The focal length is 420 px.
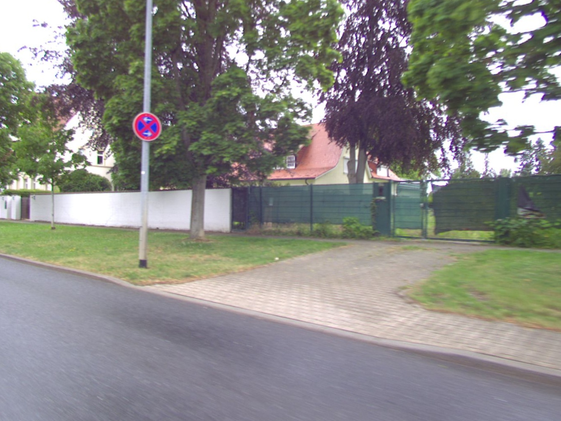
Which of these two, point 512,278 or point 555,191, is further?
point 555,191

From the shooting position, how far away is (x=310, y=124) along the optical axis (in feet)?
41.3

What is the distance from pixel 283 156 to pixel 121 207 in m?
15.5

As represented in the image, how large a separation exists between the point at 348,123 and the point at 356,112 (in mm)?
834

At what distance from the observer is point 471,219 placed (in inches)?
493

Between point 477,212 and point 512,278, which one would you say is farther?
point 477,212

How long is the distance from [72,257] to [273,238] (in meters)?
6.90

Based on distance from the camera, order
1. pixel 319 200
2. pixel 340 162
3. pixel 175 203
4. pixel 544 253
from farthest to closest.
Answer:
pixel 340 162 → pixel 175 203 → pixel 319 200 → pixel 544 253

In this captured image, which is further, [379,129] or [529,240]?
[379,129]

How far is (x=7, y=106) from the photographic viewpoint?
25558 millimetres

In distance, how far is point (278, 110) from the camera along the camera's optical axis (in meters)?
10.1

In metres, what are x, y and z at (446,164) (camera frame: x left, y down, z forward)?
(-11.71, -3.17, 30.42)

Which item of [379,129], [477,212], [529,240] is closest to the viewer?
[529,240]

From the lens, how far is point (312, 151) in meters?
37.2

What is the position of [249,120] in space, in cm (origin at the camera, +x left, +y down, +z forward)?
(81, -224, 1079)

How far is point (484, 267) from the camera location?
26.3 feet

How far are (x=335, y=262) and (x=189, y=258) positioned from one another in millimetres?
3547

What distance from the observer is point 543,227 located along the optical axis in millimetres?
11332

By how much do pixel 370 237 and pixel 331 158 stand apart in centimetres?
2172

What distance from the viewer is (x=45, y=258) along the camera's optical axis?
10929 millimetres

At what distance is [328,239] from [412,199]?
3139mm

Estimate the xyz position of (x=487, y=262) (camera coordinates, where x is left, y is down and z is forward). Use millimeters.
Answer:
(-4039, 990, 8496)

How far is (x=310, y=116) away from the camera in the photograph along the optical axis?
40.9ft
